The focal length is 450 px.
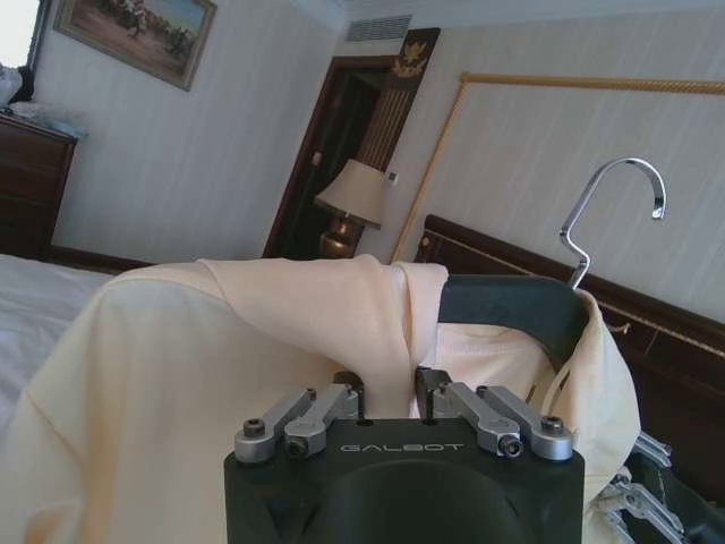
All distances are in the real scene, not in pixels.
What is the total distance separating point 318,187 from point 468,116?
5.423 feet

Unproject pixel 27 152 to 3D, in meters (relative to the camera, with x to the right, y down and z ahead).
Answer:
(-1.807, -0.673, 2.372)

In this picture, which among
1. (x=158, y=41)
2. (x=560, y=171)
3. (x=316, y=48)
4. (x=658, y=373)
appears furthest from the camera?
(x=316, y=48)

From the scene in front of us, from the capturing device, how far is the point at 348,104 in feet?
12.152

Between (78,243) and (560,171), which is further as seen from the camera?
(78,243)

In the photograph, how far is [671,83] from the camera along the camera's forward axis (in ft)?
5.623

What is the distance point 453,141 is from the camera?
2504 mm

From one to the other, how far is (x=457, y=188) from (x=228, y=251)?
7.011ft

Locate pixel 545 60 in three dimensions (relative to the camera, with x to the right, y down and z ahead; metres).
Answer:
(0.877, -1.055, 2.153)

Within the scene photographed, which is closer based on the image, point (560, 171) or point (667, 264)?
point (667, 264)

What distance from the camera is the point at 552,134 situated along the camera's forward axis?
6.745ft

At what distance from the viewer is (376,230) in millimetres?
2844

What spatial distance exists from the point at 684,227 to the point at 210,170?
304.8 cm

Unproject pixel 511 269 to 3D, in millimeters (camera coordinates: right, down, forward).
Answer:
(662, -40, 2016)

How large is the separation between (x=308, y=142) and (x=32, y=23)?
187.9 centimetres

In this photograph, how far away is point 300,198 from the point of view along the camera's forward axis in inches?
149.91

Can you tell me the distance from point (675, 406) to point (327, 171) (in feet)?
9.782

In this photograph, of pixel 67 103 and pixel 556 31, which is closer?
pixel 556 31

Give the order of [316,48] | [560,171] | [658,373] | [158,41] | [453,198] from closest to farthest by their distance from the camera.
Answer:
[658,373], [560,171], [453,198], [158,41], [316,48]

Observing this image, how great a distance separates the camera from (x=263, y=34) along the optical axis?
3304 millimetres

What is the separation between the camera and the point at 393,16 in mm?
3112

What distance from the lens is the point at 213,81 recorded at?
10.571ft

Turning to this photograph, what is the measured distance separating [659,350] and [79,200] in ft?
11.142
